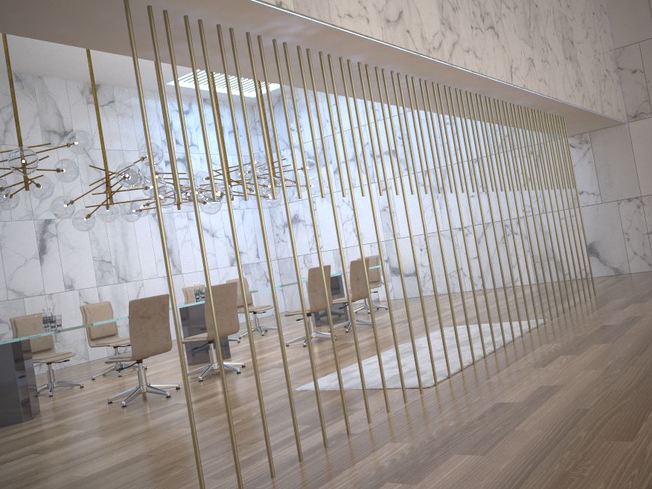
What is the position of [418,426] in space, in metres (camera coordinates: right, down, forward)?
(0.55, 1.09, 3.96)

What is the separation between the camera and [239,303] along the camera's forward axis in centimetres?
1130

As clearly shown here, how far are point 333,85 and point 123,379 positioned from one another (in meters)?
5.33

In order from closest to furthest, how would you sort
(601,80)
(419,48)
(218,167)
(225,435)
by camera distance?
(225,435) < (419,48) < (601,80) < (218,167)

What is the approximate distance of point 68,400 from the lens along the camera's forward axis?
286 inches

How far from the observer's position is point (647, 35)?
1078 cm

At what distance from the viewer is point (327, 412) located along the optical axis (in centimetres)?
471

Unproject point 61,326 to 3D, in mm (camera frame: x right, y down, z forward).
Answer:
(-2759, 854, 6857)

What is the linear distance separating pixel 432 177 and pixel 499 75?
6875 mm

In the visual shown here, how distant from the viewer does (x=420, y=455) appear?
3.42 meters

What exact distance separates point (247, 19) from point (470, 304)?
7.63 meters

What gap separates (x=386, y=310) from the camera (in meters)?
11.7

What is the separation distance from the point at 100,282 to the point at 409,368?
761 centimetres

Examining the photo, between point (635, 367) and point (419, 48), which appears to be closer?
point (635, 367)

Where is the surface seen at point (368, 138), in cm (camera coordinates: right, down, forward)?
(91, -225, 1397)

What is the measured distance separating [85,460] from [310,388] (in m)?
1.92

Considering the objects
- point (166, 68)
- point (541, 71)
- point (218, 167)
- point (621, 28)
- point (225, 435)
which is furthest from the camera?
point (218, 167)

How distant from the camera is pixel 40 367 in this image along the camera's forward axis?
10589 millimetres

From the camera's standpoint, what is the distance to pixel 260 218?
3.67 metres

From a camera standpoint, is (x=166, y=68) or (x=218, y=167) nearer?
(x=166, y=68)

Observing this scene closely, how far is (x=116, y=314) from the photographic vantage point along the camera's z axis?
7784 millimetres

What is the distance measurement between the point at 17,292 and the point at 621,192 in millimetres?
10058
